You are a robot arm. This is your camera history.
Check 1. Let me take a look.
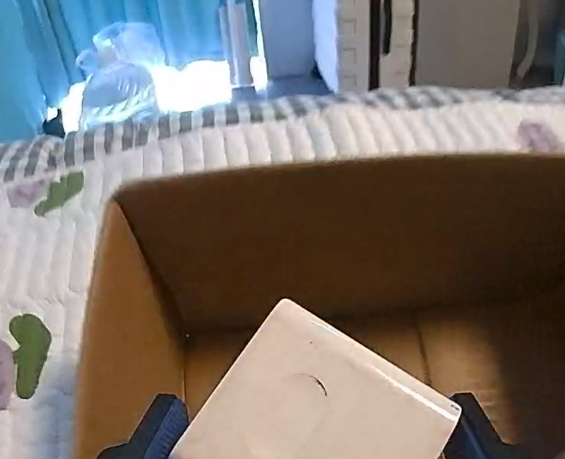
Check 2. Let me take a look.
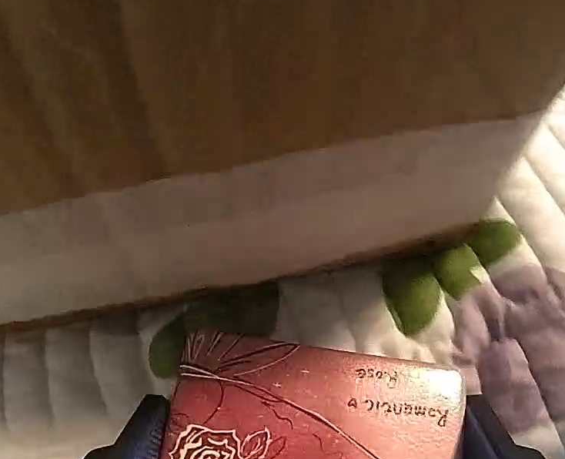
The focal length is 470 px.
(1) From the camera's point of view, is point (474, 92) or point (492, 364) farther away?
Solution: point (492, 364)
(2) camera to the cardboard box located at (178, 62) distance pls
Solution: roughly 5.6 cm
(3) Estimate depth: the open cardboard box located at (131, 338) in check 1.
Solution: roughly 14.8 cm
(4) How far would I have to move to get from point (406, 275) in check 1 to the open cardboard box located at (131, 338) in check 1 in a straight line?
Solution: roughly 11.8 cm
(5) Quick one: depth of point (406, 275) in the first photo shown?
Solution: roughly 20.1 cm
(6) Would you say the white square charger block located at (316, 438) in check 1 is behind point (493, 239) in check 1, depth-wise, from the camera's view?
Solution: no
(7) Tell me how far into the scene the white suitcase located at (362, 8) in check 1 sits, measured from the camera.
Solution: roughly 134.9 cm
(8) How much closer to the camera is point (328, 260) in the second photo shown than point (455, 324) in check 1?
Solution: 11.1 cm
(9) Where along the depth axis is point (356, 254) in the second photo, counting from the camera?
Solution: roughly 11.0 cm
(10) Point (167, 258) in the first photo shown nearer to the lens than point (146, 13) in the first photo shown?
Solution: yes
